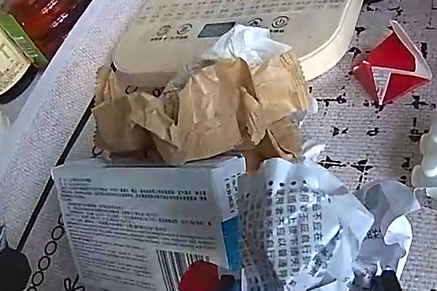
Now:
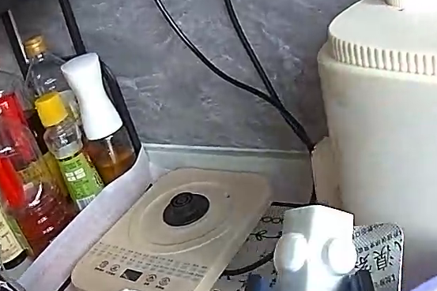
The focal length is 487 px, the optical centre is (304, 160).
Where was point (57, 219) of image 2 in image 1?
[72, 2]
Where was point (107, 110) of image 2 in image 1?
out of view
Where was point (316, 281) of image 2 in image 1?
moved
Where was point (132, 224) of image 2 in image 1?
out of view
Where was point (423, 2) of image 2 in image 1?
out of view
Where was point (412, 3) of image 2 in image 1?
out of view
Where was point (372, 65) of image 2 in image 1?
out of view
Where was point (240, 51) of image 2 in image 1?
out of view
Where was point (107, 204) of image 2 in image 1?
out of view
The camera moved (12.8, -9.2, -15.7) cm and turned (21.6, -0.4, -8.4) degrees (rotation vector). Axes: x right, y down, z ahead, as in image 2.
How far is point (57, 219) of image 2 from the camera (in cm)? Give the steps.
In image 1: (72, 2)
Lens distortion: too large to triangulate
Estimated depth ≈ 54.3 cm
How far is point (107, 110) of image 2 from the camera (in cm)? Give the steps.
In image 1: out of view, so can't triangulate
Estimated depth ≈ 57.5 cm
